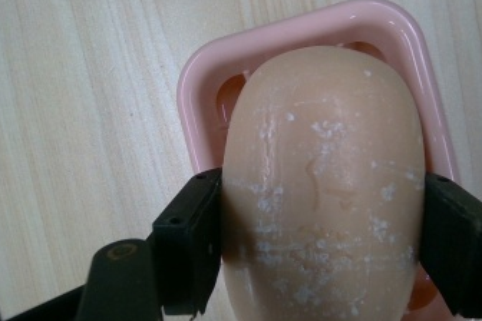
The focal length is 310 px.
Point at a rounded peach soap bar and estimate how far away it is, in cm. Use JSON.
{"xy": [323, 185], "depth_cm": 7.2}
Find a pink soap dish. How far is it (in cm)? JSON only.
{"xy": [366, 25], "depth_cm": 10.1}
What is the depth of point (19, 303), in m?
0.152
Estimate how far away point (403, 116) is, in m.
0.078
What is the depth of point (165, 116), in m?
0.140
